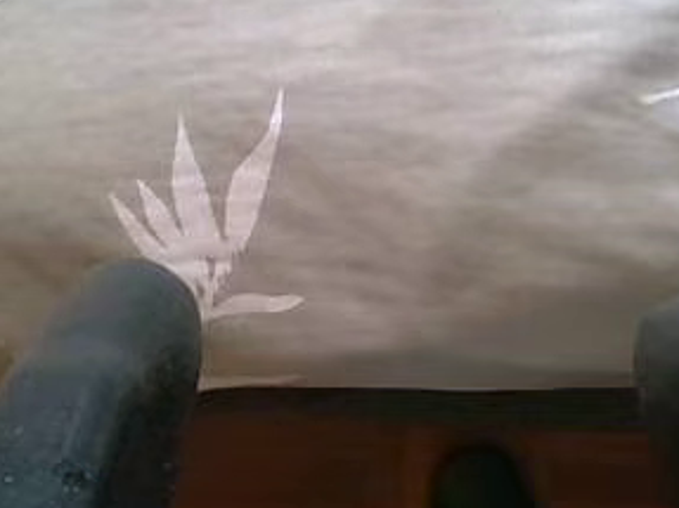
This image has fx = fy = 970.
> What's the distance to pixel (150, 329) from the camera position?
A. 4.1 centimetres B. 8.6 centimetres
B. 8.6 centimetres
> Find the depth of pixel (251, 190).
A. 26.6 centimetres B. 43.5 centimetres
A. 26.6 centimetres
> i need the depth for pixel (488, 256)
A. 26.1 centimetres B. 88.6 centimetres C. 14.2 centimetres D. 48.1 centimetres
A. 26.1 centimetres
